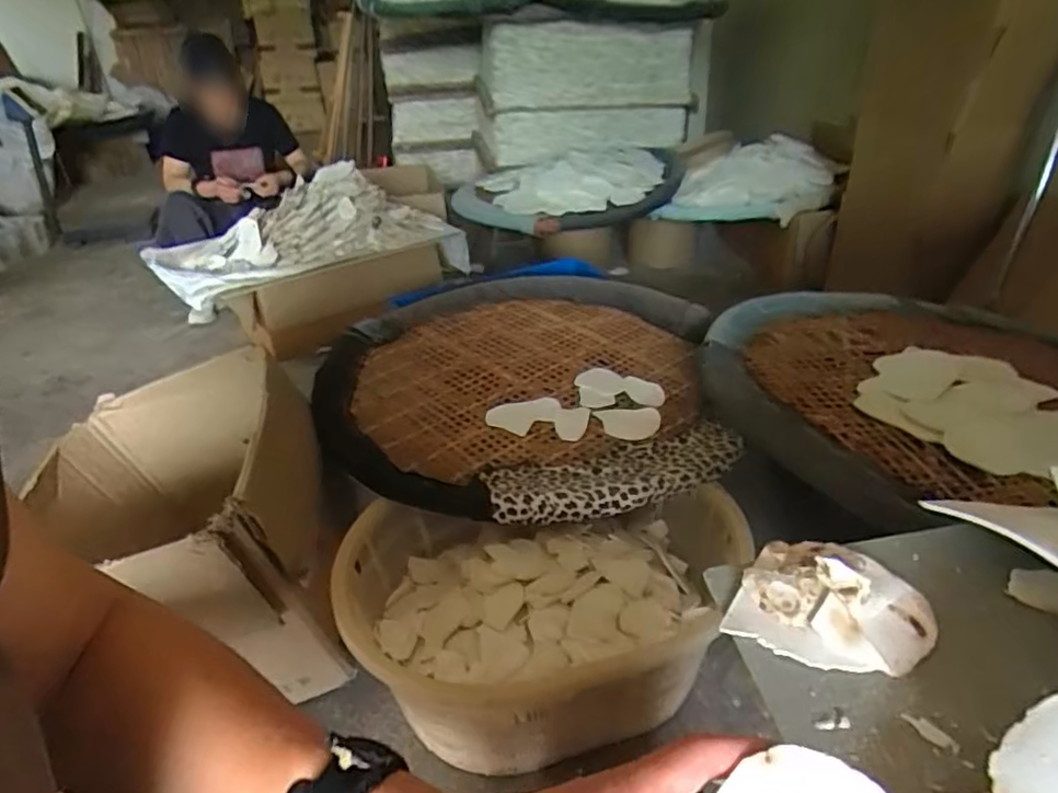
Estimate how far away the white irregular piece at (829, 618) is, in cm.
46.4
